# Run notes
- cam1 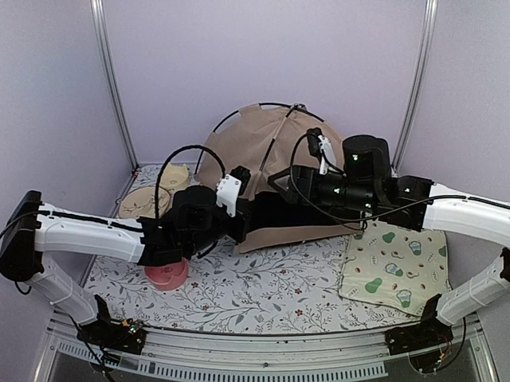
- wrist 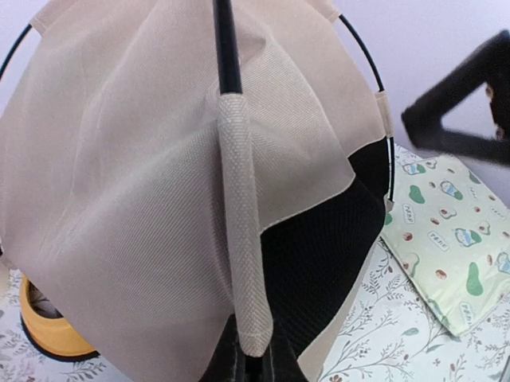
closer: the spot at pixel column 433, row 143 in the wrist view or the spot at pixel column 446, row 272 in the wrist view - The spot at pixel column 433, row 143 in the wrist view
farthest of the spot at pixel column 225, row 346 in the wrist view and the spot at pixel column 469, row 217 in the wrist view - The spot at pixel column 469, row 217 in the wrist view
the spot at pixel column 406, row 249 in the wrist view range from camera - 0.352m
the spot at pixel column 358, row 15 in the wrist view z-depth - 0.579m
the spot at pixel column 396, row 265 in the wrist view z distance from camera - 0.347m
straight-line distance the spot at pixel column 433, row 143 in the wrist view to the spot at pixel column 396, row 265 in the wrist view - 0.322m
